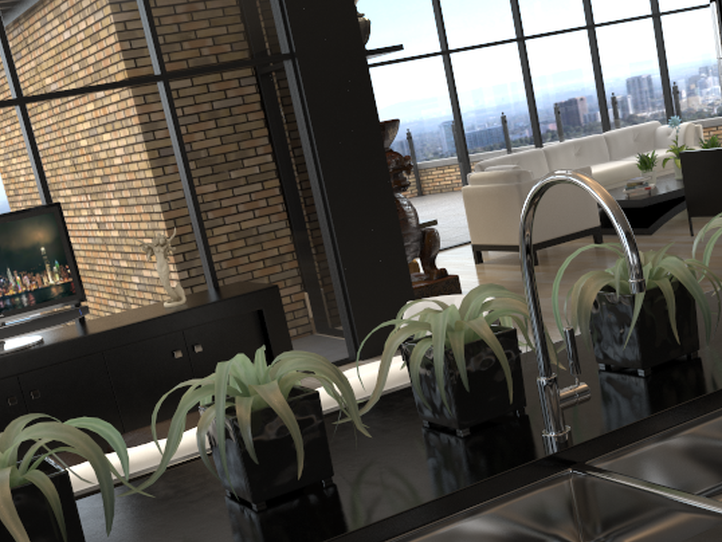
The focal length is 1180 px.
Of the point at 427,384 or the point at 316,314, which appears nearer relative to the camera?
the point at 427,384

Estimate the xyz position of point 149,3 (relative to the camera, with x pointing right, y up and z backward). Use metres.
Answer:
(-1.24, 1.57, -7.41)

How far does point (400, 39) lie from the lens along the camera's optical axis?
1269 centimetres

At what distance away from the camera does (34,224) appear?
22.0ft

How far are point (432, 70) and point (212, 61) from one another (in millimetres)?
5555

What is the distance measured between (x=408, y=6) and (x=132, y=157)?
5988 mm

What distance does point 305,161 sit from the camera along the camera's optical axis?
7926 mm

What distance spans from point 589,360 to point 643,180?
9203 millimetres

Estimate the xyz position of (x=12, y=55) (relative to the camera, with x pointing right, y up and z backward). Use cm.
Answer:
(-196, 120, -712)

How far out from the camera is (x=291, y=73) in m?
7.85

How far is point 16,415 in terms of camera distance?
6.46 m

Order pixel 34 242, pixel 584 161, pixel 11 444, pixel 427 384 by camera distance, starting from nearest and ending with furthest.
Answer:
pixel 11 444, pixel 427 384, pixel 34 242, pixel 584 161

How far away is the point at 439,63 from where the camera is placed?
42.3 ft

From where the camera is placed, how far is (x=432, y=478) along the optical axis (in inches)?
69.5

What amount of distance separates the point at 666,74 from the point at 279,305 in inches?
342

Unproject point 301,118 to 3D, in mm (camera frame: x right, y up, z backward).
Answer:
(-377, 974, -7892)

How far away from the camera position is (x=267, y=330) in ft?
22.9

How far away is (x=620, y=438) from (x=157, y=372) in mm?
5222

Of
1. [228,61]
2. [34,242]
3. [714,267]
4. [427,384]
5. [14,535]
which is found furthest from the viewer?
[714,267]

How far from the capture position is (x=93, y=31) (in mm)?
7314

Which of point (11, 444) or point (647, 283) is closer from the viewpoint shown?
point (11, 444)

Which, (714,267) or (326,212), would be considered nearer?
(326,212)

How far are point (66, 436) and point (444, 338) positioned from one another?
60 centimetres
